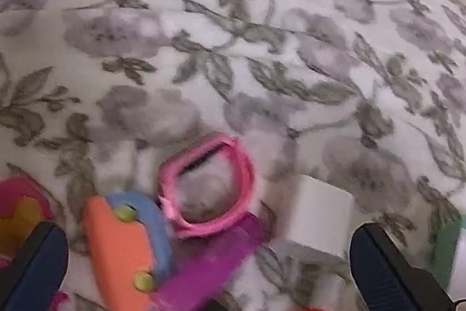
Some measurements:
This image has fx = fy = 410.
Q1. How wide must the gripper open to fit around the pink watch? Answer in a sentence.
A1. The pink watch has a width of 6.1 cm.

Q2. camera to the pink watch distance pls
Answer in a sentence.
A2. The pink watch has a depth from the camera of 23.8 cm.

